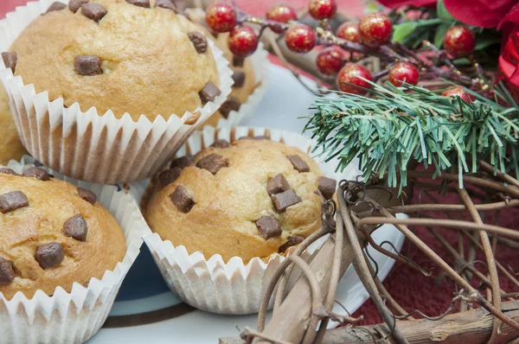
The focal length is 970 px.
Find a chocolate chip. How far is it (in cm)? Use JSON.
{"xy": [213, 162], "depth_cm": 33.7}
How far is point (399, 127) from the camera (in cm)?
28.0
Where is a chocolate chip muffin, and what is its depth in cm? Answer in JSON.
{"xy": [239, 200], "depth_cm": 32.3}
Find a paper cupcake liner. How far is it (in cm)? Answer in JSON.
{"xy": [214, 270], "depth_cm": 31.5}
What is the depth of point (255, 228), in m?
0.32
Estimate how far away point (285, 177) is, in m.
0.33
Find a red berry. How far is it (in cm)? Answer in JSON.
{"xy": [354, 79], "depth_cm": 34.6}
